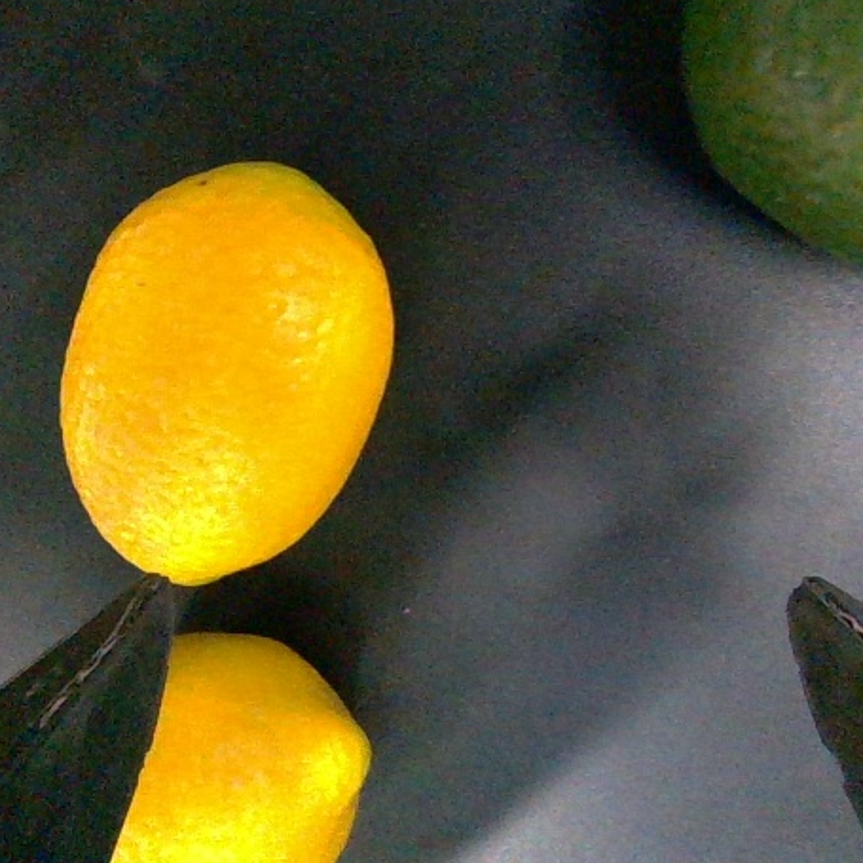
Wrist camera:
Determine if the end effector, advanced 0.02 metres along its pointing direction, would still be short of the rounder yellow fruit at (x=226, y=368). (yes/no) Yes.
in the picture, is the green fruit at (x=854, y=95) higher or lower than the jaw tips The green fruit at (x=854, y=95) is higher in the picture.
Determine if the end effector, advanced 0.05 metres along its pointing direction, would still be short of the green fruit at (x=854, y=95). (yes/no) No.
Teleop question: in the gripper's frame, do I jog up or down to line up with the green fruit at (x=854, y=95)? Go up.
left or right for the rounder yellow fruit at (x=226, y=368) Left, that's it.
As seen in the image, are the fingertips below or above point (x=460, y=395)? In the image, the fingertips are below point (x=460, y=395).
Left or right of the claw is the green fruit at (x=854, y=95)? Right, I think.
